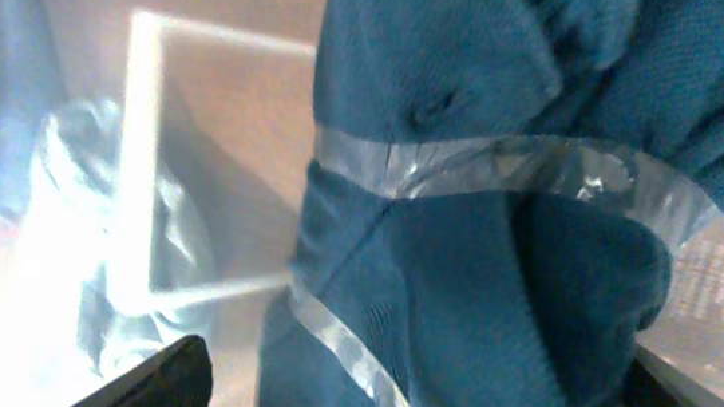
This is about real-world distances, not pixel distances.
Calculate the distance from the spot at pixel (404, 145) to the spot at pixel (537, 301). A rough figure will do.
5 centimetres
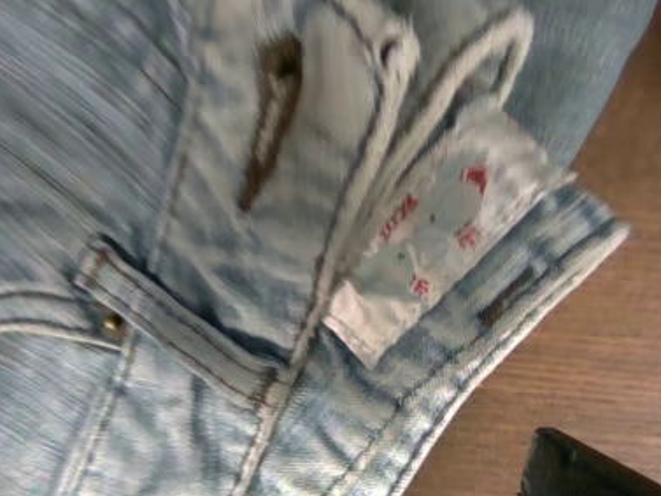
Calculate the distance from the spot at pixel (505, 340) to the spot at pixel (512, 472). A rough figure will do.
7 centimetres
